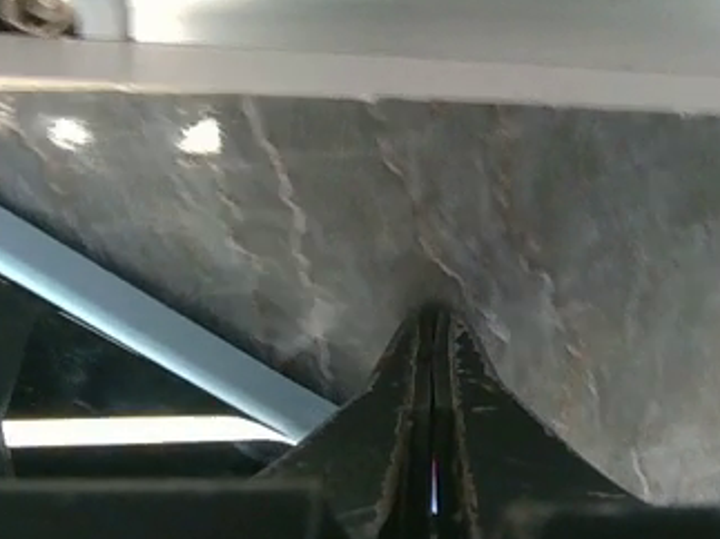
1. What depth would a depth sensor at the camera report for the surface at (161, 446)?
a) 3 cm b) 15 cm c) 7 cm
b)
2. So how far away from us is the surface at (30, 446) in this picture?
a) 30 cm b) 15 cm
b)
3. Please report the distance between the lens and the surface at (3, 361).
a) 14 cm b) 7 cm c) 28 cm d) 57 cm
a)
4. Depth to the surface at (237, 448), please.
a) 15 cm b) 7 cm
a)
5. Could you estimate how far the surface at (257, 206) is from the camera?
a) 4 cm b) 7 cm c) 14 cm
c)
